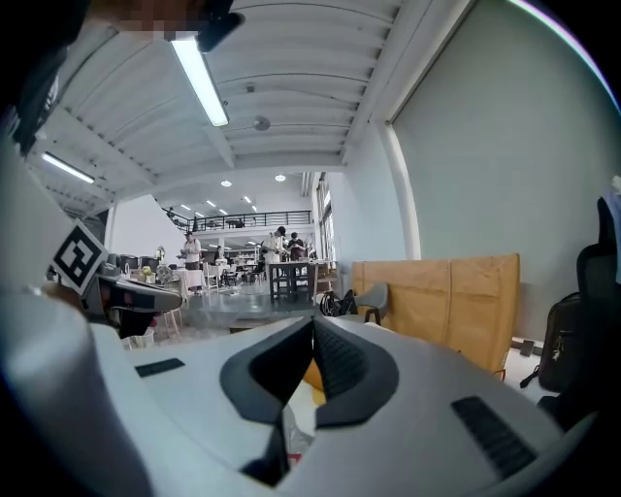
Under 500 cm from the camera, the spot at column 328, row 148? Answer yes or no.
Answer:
Yes.
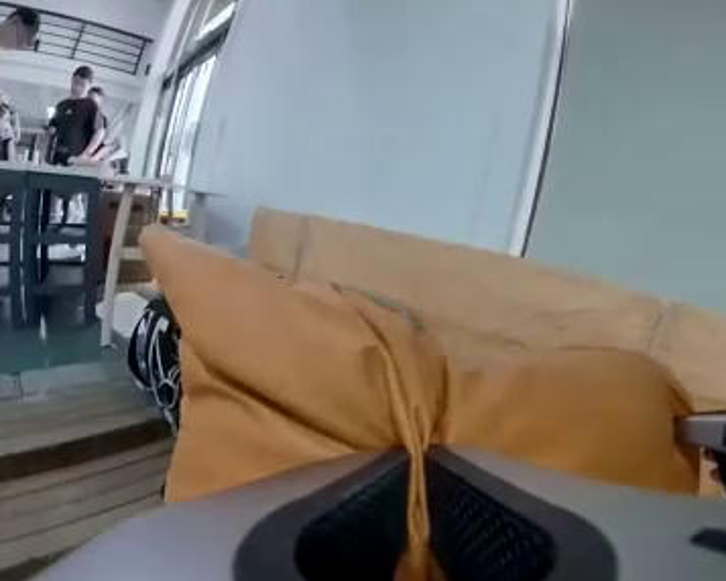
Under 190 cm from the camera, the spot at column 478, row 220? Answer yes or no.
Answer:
Yes.
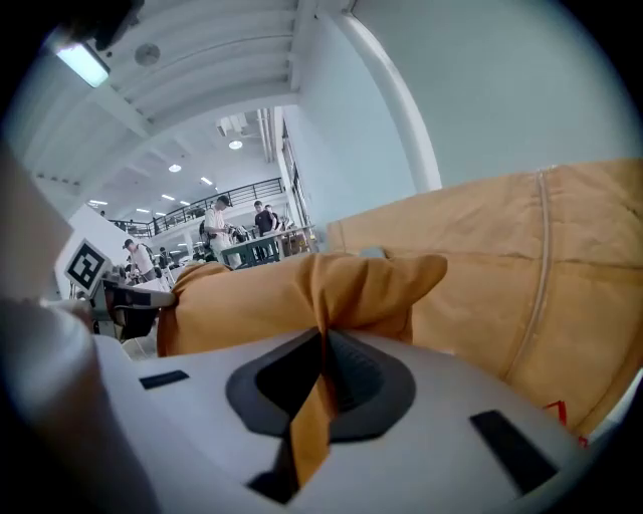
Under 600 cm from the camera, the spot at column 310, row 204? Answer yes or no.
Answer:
Yes.
